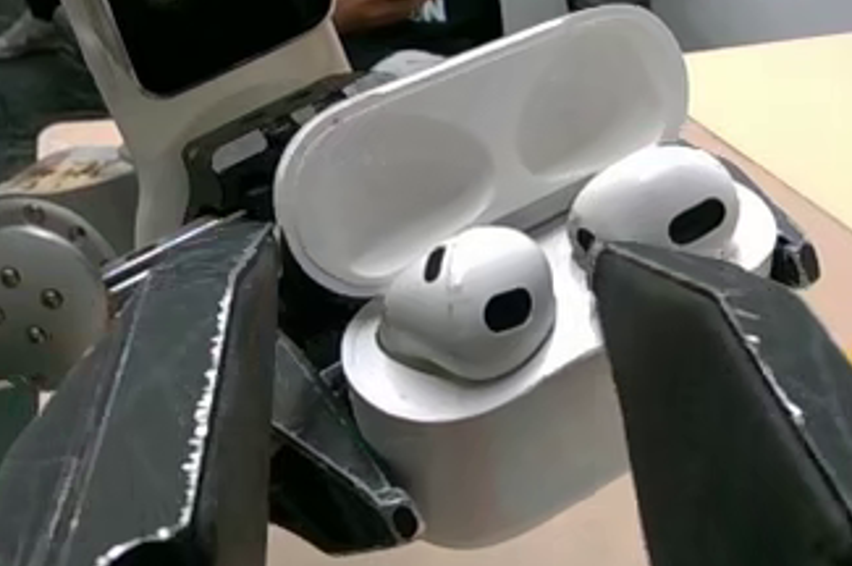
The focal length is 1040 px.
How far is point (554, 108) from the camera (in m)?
0.125
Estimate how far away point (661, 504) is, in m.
0.084
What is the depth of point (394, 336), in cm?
12.0
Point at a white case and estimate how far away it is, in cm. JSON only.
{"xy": [486, 140], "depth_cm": 12.4}
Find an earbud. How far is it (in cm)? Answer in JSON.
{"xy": [470, 313], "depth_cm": 11.4}
